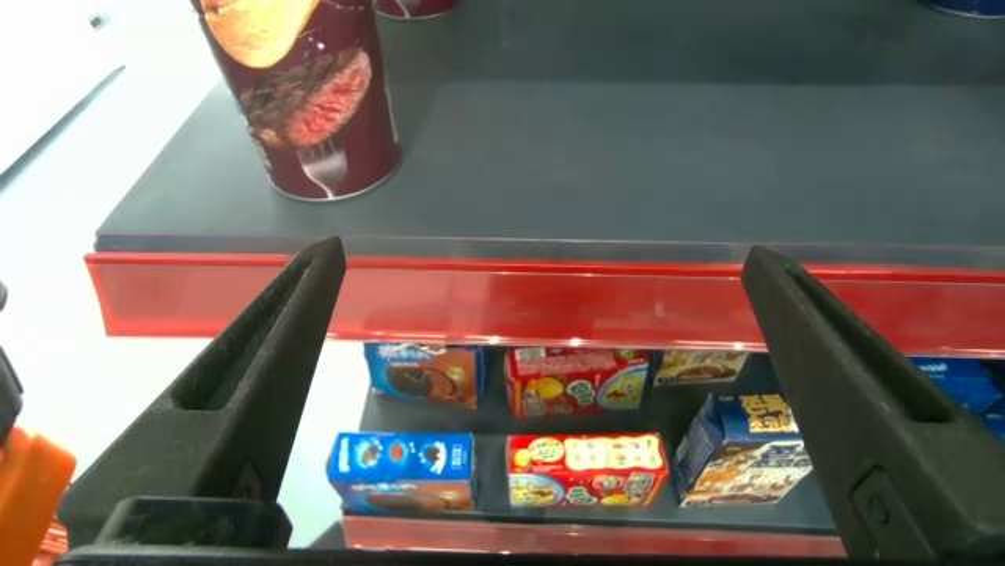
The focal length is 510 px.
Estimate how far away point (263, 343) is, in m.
0.092
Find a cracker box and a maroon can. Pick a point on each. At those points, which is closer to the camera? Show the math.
Cracker box: at (573, 469), depth ~ 47.3 cm
Maroon can: at (294, 46), depth ~ 18.2 cm
Compare the depths: 18.2 < 47.3
Answer: maroon can
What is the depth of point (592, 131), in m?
0.265
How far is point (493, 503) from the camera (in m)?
0.526
